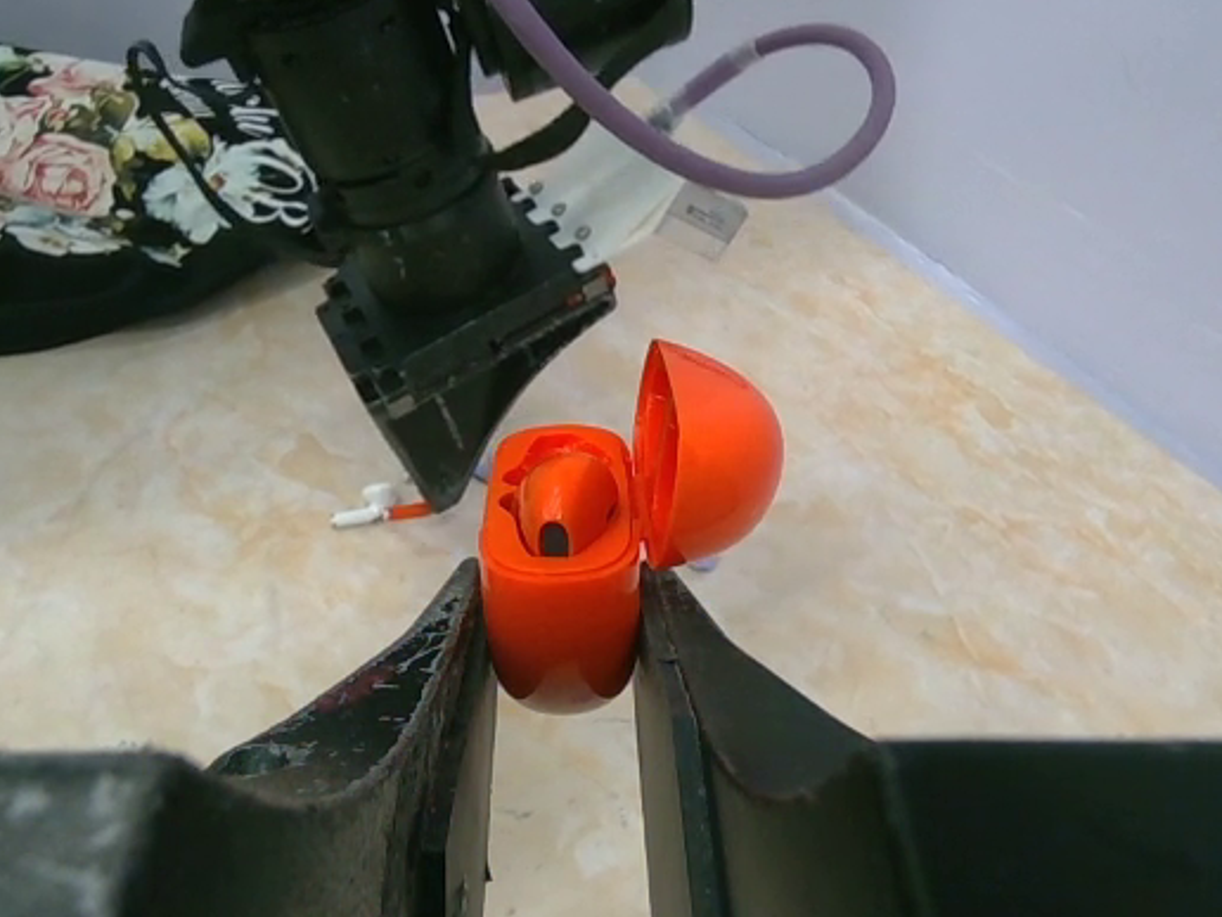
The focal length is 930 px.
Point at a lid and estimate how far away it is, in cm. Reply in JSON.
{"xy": [711, 449], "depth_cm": 11.4}
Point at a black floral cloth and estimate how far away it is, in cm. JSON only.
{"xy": [34, 188], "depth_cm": 49.0}
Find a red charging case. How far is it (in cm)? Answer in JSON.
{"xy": [555, 633], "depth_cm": 11.3}
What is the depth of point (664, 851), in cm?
9.4
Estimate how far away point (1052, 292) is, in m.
0.623
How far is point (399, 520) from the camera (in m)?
0.416
